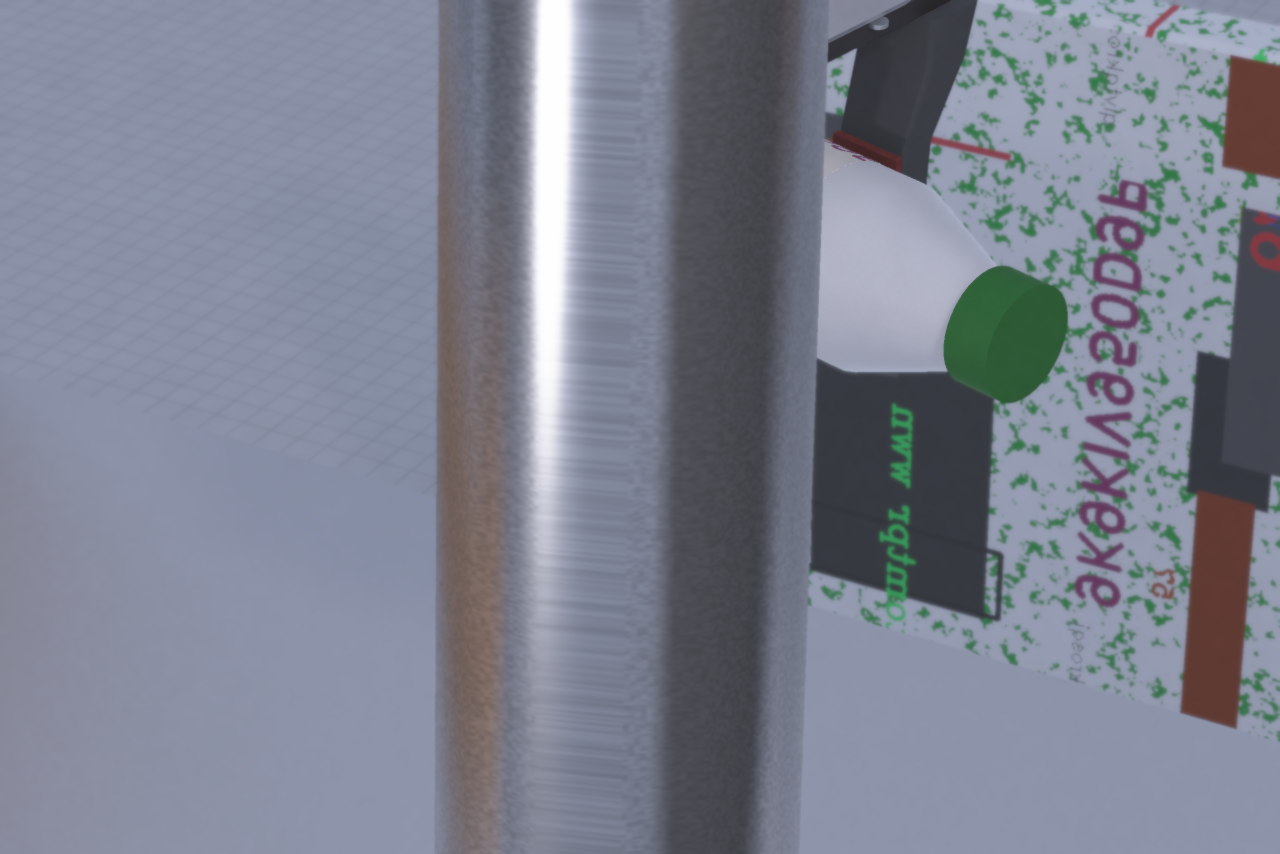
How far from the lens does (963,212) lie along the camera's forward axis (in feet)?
7.36

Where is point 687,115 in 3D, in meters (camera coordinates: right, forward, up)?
(0.007, 0.563, 0.045)

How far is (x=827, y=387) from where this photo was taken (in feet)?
7.69

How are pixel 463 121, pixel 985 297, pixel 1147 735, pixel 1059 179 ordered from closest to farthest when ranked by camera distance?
pixel 463 121, pixel 985 297, pixel 1147 735, pixel 1059 179

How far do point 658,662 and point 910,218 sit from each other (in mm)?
362

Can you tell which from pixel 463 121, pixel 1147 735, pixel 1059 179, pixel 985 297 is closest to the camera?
pixel 463 121

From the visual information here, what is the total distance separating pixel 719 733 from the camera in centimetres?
59.5

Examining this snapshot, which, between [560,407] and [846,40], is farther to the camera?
[846,40]

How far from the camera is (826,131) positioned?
226.5 centimetres

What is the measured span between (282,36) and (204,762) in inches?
109.41

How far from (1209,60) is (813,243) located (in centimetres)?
156.7

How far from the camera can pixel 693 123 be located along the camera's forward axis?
56.4 cm

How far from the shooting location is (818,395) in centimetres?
235.1

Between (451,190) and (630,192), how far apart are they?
0.106 feet

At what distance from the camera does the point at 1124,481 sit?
2267 mm

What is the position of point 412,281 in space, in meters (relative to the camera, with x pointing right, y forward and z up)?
(-0.199, 3.438, 0.127)

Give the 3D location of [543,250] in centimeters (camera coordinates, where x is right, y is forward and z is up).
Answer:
(-1.4, 57.0, 2.6)

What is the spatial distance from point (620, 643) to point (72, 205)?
119.64 inches

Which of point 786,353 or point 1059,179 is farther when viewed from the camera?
point 1059,179

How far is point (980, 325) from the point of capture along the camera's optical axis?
91.6 cm

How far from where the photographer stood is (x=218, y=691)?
3.977ft

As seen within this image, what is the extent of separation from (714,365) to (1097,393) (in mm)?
1693
